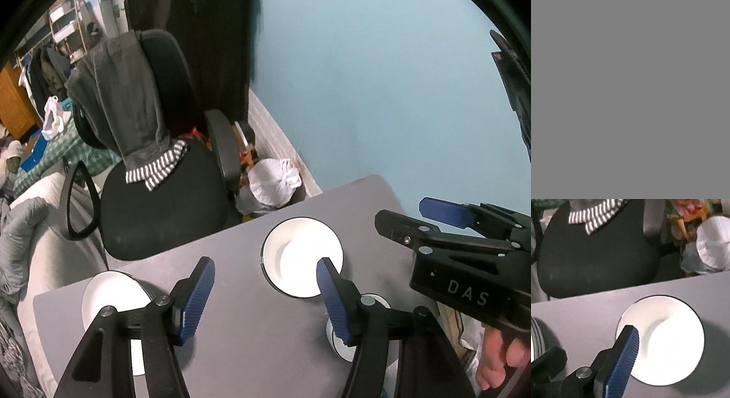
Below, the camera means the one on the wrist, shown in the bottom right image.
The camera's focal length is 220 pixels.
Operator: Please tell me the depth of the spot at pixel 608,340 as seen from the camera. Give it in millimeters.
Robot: About 356 mm.
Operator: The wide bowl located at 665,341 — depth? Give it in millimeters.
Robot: About 313 mm.
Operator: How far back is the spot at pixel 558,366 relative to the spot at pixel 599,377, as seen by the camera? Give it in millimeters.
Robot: About 47 mm.
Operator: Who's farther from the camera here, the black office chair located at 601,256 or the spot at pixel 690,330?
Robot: The black office chair located at 601,256.
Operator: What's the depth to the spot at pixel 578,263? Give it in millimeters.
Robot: About 698 mm.
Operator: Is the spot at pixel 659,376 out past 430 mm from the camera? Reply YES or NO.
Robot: NO.
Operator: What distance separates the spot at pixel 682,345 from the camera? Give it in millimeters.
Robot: About 304 mm.
